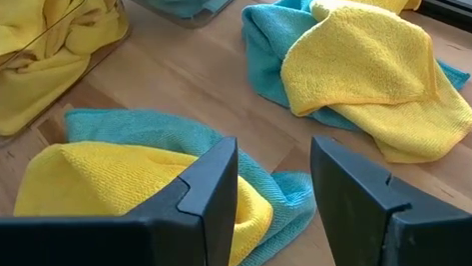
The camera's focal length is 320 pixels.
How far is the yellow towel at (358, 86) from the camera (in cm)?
30.7
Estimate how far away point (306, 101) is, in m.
0.293
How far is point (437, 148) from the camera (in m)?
0.268
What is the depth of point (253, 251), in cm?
25.4
